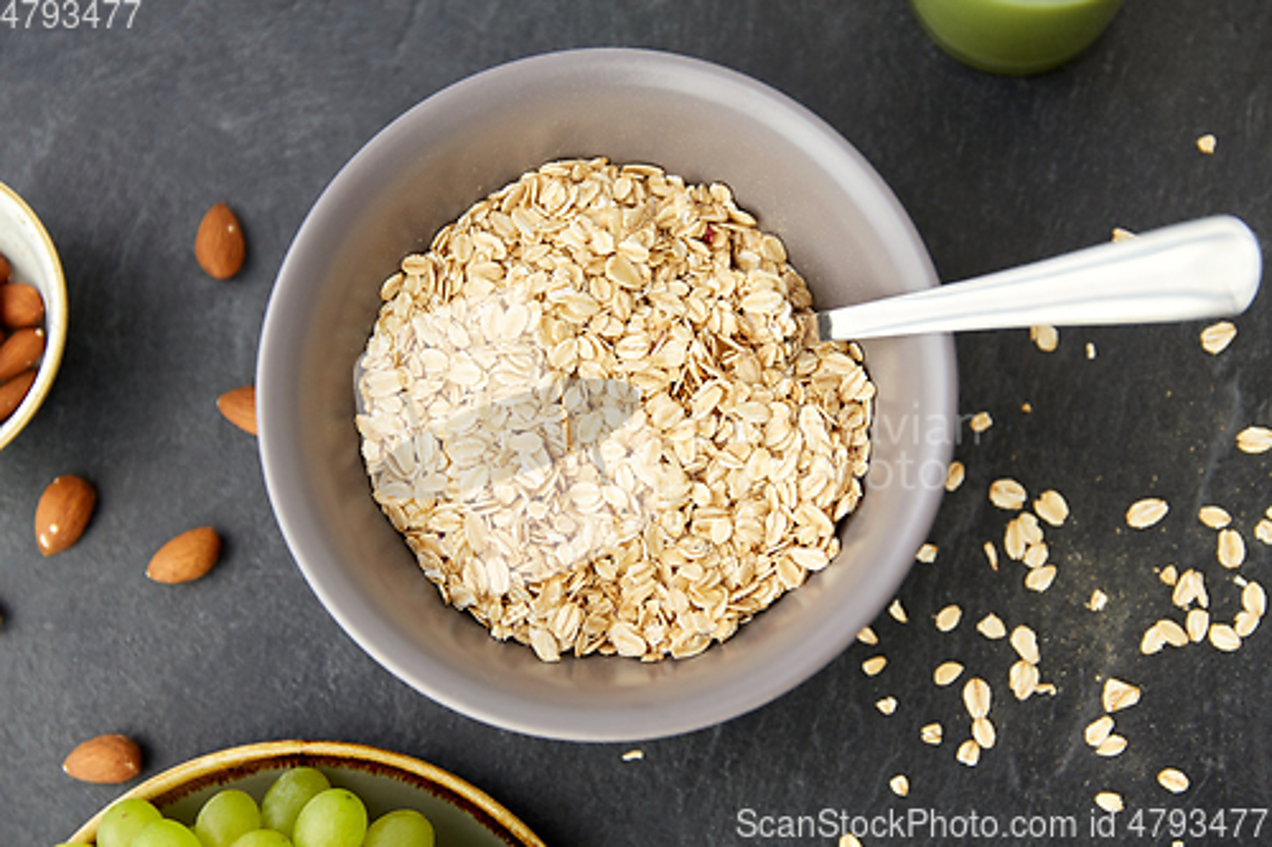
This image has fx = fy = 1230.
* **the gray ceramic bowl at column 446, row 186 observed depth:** 310 mm
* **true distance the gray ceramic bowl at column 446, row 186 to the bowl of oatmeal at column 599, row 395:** 66 mm
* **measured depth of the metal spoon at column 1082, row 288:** 251 mm
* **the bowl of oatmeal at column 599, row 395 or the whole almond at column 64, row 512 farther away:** the whole almond
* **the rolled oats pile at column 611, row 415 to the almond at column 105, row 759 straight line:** 183 mm
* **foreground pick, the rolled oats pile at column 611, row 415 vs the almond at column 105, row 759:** the rolled oats pile
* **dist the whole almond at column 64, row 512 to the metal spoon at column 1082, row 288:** 280 mm
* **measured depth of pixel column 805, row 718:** 352 mm
